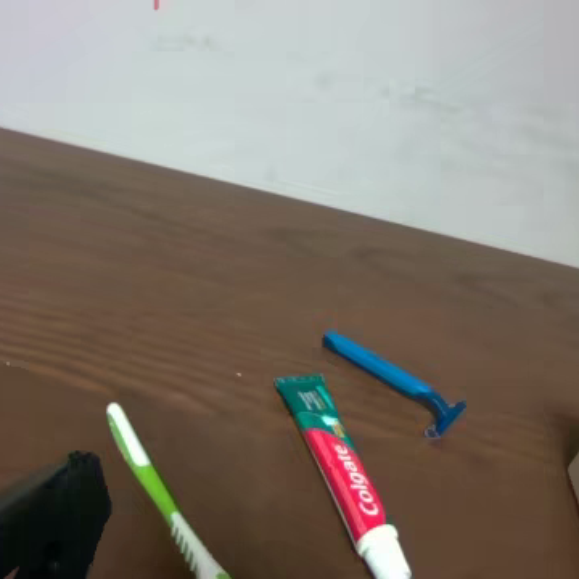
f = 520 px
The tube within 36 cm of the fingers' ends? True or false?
true
